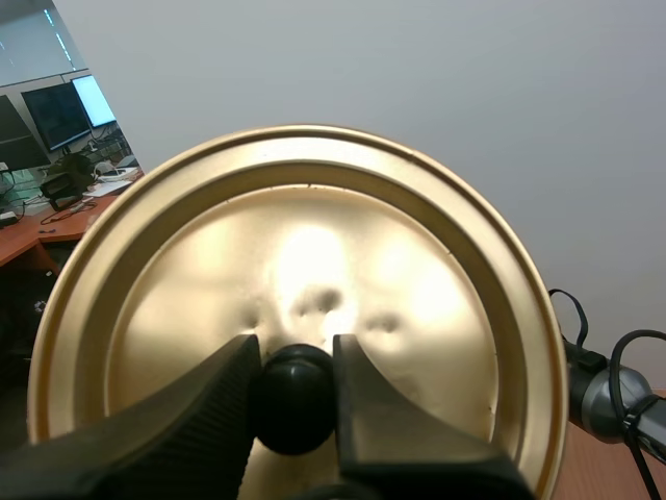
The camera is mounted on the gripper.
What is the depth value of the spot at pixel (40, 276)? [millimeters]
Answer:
1852 millimeters
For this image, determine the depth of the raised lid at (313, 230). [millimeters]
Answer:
152 millimeters
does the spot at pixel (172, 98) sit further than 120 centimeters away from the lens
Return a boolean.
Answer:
false
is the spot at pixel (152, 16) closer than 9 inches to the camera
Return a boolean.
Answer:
false
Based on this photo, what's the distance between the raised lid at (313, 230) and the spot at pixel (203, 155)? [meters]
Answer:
0.05 meters
